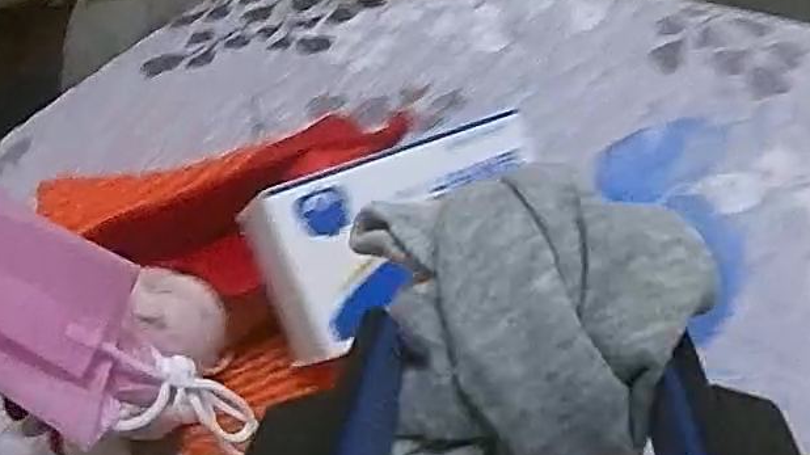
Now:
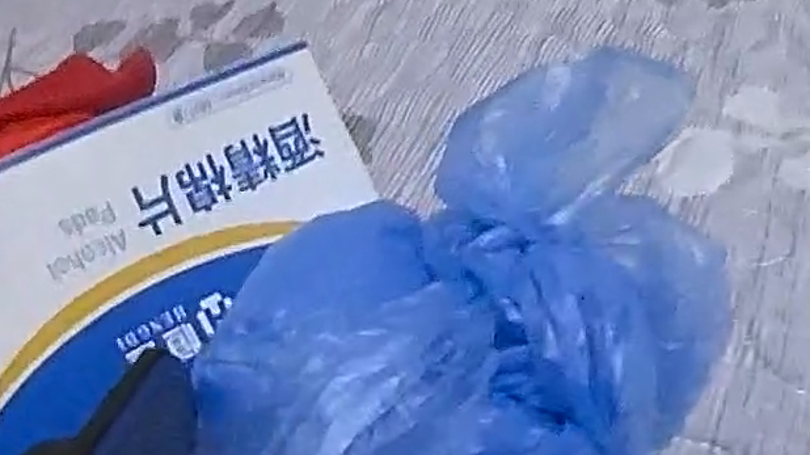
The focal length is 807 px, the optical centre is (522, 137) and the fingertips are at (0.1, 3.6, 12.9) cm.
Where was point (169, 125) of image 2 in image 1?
[445, 151]
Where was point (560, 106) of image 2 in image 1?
[656, 149]
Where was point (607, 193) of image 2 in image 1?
[679, 192]
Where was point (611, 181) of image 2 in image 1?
[681, 186]
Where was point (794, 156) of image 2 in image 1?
[798, 190]
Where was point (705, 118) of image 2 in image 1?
[744, 168]
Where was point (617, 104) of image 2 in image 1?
[692, 148]
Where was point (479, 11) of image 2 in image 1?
[601, 99]
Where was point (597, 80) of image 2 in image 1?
[679, 137]
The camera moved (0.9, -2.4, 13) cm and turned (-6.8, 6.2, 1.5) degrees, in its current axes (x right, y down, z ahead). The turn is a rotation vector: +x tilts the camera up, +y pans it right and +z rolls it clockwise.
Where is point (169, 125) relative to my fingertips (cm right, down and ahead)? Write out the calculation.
Match in image 1: (445, 151)
Lens distortion: too large to triangulate
Depth ≈ 13.5 cm
Right of the camera ≈ -6.3 cm
Down from the camera ≈ -0.2 cm
Offset = (right, down, depth) - fingertips = (-6.3, -0.2, 13.5) - (0.1, 3.6, 12.9) = (-6.4, -3.8, 0.6) cm
If I closed now, would that point be between the fingertips? no
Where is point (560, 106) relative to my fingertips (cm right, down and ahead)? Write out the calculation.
Match in image 1: (656, 149)
Lens distortion: small
Without the rotation = (656, 149) rotated by (6.8, -6.2, -1.5) degrees = (567, 51)
Shift in y = 51 - 106 = -55 px
Pixels from centre = 51 - 137 = -86 px
Depth = (focal length × move down - pixels from centre × move ahead) / shift = (807 × (-2.4) - (-86) × 13) / (-55) = (-1936.8 - (-1118)) / (-55) = -818.8 / (-55) = 14.9 cm
Right of the camera = (x - centre x) × depth / focal length = (560 - 522) × 14.9 / 807 = 0.7 cm
Down from the camera = (y - centre y) × depth / focal length = (106 - 137) × 14.9 / 807 = -0.6 cm
Offset = (right, down, depth) - fingertips = (0.7, -0.6, 14.9) - (0.1, 3.6, 12.9) = (0.6, -4.2, 2.0) cm
If I closed now, would that point be between the fingertips? no
